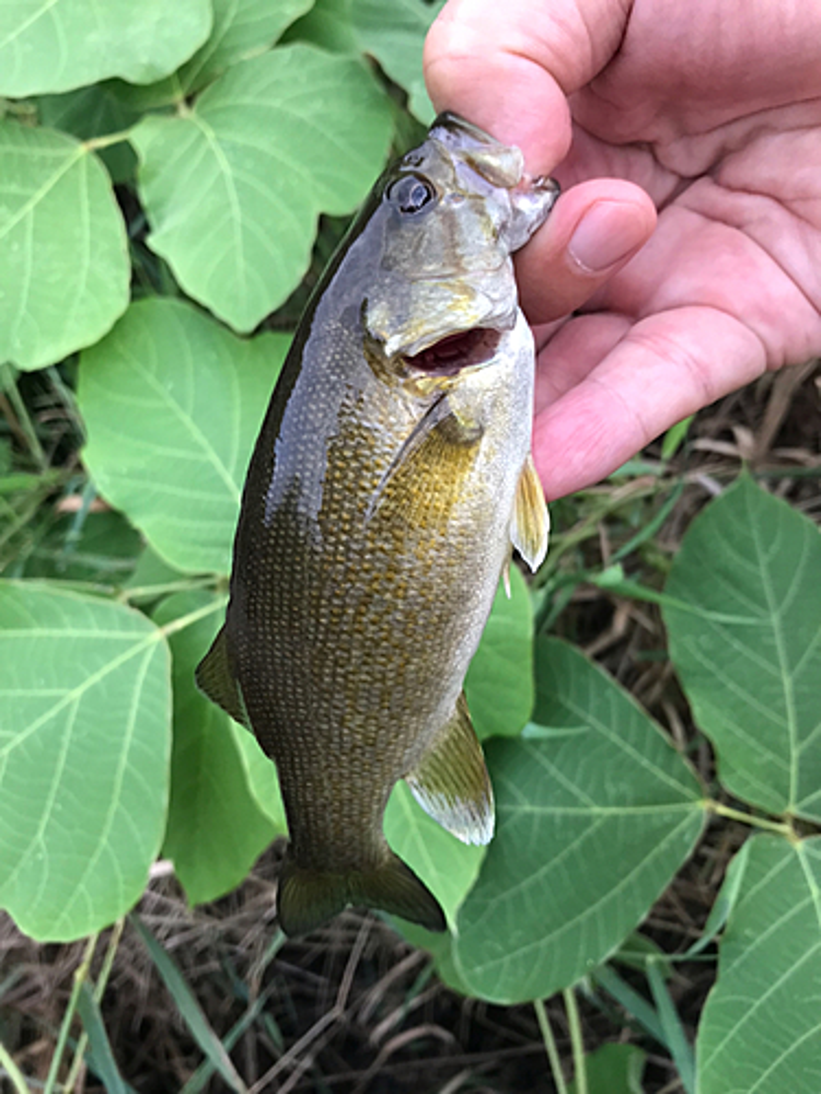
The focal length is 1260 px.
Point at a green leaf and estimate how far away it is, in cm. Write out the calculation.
Pixel: (574, 836)
Endpoints: (522, 998), (618, 688)
Size in pixels = sqrt((618 - 522)^2 + (998 - 688)^2) = 325 px
Real size: about 8.5 cm
Distance = focal length * real size / size in pixels = 1260 * 8.5 / 325 = 33.0 cm
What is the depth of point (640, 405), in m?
0.30
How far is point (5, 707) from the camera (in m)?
0.31
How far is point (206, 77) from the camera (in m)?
0.33
